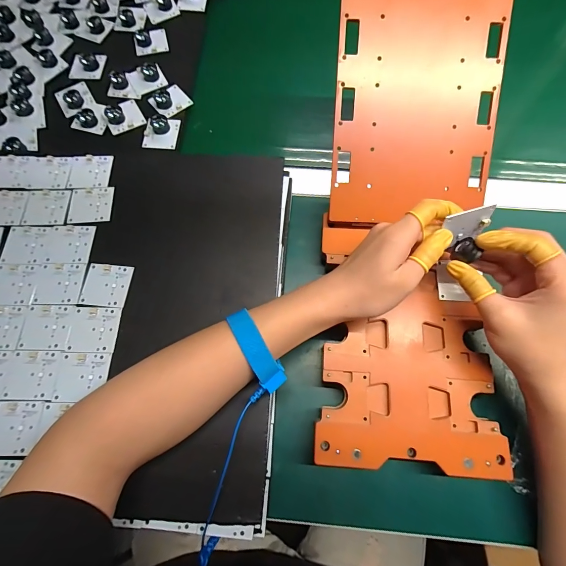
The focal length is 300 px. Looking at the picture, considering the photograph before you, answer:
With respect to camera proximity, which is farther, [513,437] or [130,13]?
[130,13]

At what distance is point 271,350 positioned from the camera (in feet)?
0.816

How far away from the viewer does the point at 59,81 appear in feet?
1.409

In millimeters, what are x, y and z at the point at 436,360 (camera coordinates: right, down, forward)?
(149, 74, 287)

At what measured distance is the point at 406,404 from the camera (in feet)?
0.909

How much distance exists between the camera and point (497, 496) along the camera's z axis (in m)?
0.280

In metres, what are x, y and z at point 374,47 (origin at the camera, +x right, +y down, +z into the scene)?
(0.089, -0.227, 0.279)

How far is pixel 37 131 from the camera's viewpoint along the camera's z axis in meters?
0.403

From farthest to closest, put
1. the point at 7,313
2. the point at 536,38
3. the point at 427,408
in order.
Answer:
the point at 536,38, the point at 7,313, the point at 427,408

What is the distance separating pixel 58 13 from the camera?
0.449m

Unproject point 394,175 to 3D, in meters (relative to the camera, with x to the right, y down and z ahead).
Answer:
(0.117, -0.112, 0.305)

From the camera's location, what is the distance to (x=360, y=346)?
11.59 inches

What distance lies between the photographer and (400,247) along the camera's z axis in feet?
0.776

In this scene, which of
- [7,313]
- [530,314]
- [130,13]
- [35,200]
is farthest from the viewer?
[130,13]

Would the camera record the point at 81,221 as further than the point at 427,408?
Yes

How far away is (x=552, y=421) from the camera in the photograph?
0.232 m

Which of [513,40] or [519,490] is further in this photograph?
[513,40]

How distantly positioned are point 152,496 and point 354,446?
0.558 ft

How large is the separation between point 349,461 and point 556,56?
0.901 meters

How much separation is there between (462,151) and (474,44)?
0.097m

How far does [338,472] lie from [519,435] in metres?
0.176

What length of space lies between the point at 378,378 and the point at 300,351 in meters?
0.084

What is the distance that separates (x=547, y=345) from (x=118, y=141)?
0.507 m
